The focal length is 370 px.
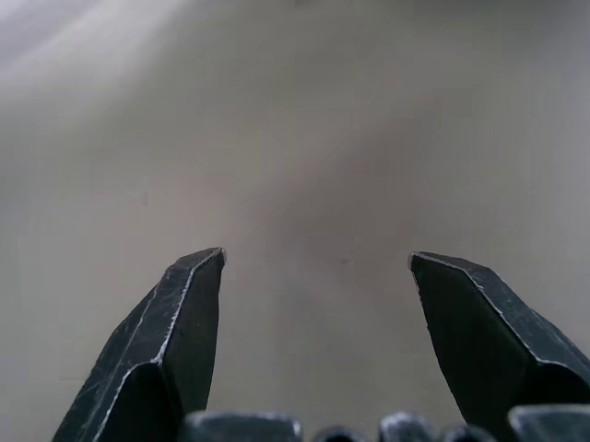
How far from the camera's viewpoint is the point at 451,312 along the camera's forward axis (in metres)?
0.079

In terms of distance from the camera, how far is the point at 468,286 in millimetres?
73

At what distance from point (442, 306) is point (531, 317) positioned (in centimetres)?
2.0

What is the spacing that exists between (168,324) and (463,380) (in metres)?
0.059

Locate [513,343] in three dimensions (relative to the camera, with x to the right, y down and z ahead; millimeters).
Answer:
(38, 21, 61)

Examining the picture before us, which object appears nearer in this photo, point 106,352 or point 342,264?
point 106,352

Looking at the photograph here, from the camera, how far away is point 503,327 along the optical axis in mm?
63

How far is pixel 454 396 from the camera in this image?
0.076 metres

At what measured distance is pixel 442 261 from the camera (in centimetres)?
8.2

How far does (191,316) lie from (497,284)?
6.0 centimetres

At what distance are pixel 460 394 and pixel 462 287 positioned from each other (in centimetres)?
2.2

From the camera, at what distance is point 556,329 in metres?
0.063

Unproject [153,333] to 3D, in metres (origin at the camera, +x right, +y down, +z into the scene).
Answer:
(-0.023, 0.019, 0.061)

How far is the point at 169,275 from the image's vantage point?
0.242 feet

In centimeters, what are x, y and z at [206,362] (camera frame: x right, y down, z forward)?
(-1.8, 3.0, 7.6)

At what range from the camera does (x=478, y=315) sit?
0.069m

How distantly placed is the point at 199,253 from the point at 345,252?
0.134ft

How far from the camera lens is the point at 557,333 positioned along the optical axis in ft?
0.201

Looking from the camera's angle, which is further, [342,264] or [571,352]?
[342,264]
